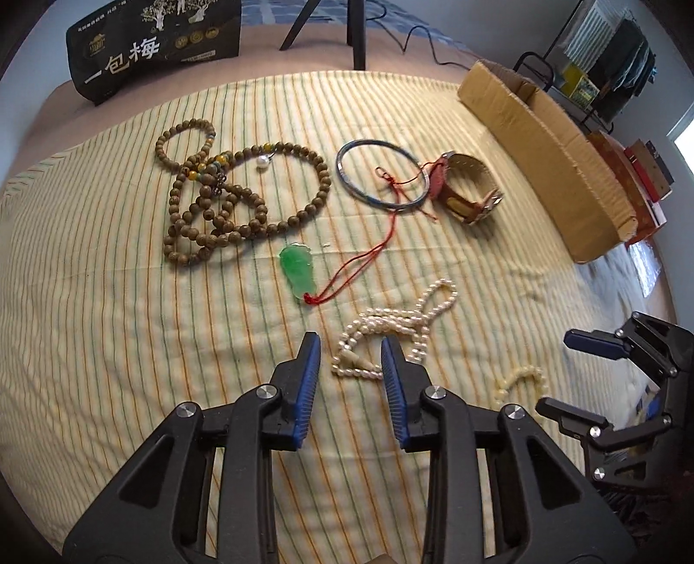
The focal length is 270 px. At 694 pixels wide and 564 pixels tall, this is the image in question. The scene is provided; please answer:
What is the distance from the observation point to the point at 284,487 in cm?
9.8

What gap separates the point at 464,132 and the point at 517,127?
61 mm

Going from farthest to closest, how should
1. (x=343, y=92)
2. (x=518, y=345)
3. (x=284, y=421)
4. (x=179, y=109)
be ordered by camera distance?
1. (x=343, y=92)
2. (x=179, y=109)
3. (x=518, y=345)
4. (x=284, y=421)

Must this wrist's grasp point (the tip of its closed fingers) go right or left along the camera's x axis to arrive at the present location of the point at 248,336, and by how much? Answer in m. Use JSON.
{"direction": "left", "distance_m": 0.049}

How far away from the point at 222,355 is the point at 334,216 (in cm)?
10.2

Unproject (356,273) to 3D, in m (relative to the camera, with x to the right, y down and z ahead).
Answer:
(0.005, 0.000, 0.147)

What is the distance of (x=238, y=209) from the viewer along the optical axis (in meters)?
0.150

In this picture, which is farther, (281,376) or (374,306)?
(374,306)

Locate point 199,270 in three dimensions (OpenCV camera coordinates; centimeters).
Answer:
(-8.1, -0.2, 13.1)

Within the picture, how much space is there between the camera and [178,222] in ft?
0.422

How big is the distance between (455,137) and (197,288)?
25.5 cm

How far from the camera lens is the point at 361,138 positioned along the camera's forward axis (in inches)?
7.74

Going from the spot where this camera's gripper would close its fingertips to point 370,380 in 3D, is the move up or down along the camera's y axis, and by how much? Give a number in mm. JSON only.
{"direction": "down", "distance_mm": 19}

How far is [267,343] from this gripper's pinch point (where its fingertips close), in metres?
0.040

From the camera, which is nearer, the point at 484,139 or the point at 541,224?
the point at 541,224

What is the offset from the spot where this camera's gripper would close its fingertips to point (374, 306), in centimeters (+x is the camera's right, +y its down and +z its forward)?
(1.5, -1.7, 1.3)

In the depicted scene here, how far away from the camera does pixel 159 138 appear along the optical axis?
0.155 m

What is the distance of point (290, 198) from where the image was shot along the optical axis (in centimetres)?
15.9

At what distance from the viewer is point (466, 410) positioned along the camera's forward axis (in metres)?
0.069

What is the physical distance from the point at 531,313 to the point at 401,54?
1.371 ft

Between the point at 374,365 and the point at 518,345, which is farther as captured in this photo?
the point at 518,345

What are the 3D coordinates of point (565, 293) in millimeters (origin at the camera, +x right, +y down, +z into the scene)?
(196, 18, 182)

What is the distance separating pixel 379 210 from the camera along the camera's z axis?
0.169 m

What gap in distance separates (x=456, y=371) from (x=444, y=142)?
197mm

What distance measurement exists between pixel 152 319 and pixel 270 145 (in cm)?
13.8

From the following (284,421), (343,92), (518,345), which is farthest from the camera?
(343,92)

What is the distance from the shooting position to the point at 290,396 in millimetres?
77
